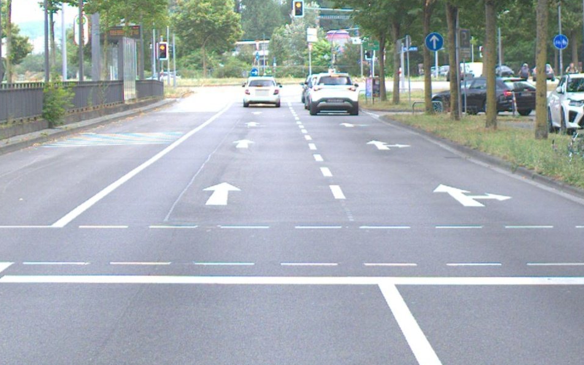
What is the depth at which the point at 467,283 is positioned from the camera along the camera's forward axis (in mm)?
15447

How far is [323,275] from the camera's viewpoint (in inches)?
626

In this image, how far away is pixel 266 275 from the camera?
15.9m

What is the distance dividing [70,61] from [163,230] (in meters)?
41.9

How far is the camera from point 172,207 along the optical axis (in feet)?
76.4

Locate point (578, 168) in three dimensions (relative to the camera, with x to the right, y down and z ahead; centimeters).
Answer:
(406, -20, 2980)

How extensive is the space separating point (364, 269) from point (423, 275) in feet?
2.29

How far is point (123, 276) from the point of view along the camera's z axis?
15689 millimetres

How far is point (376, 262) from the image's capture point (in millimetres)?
17080

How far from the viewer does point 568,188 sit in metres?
27.9

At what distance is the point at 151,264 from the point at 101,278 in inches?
44.9

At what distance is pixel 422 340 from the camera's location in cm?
1217

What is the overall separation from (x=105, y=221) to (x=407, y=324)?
8.59 meters

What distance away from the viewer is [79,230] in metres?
20.3

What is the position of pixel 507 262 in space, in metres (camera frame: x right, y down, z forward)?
(1.75, 0.64, 17.17)

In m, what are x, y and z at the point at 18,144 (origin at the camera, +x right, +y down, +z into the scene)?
(-5.22, -0.73, 40.06)
